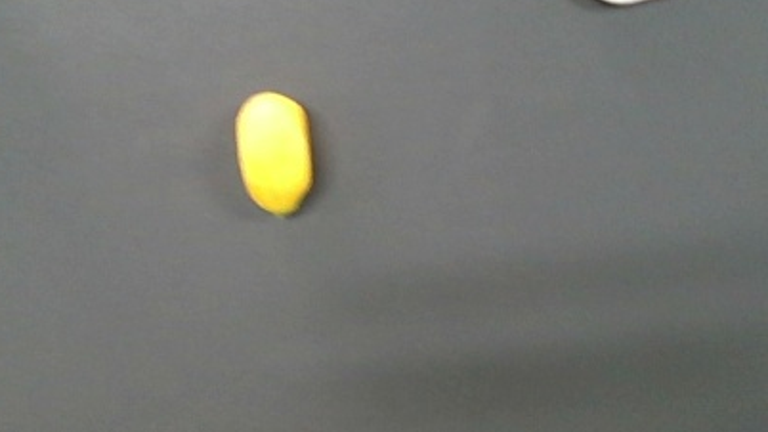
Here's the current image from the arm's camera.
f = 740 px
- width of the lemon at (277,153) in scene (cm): 5.3
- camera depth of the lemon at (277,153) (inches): 19.3
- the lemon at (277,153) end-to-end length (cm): 8.5
